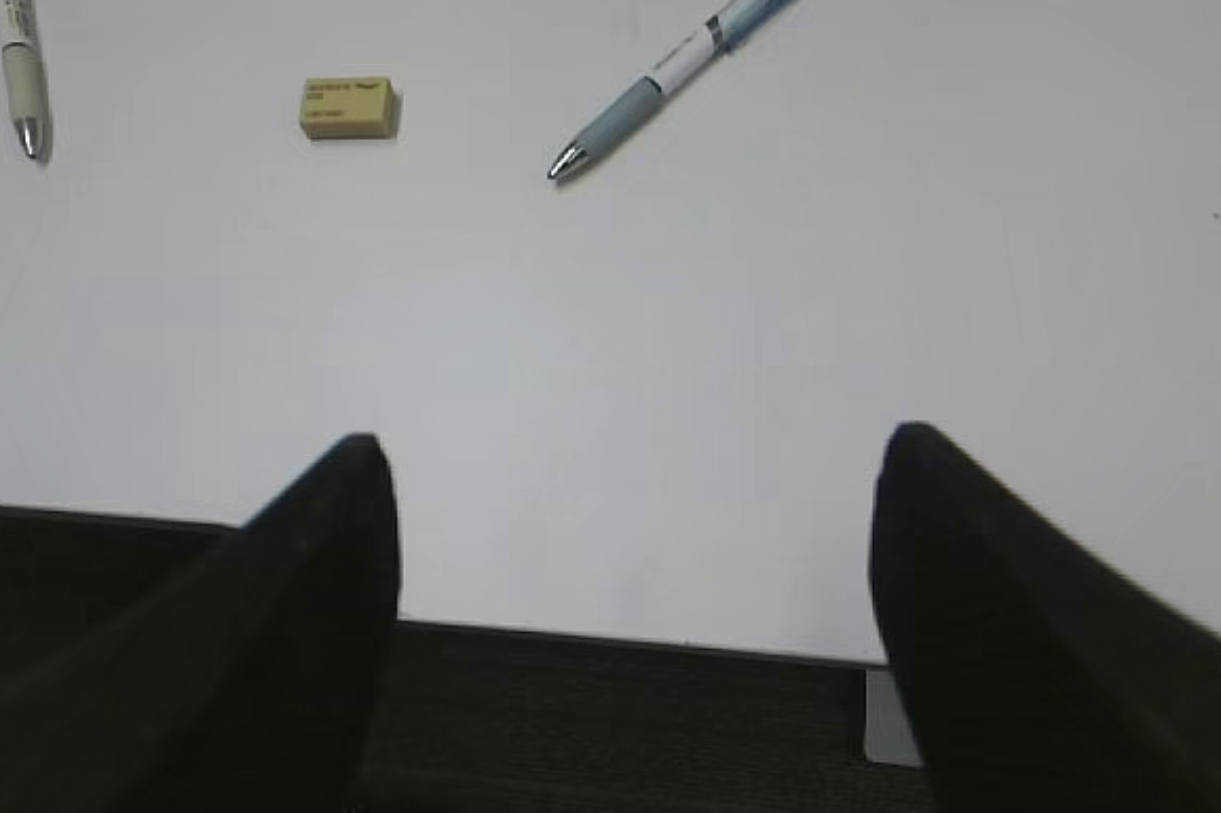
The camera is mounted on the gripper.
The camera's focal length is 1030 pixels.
The longest visible dimension of the eraser is 4 cm.
To grasp the eraser, the gripper must open about 2 cm.
Seen from the camera, the blue pen lies at a depth of 39 cm.
Straight-line distance, the blue pen @ column 683, row 58 to the eraser @ column 351, row 106: 12 cm.
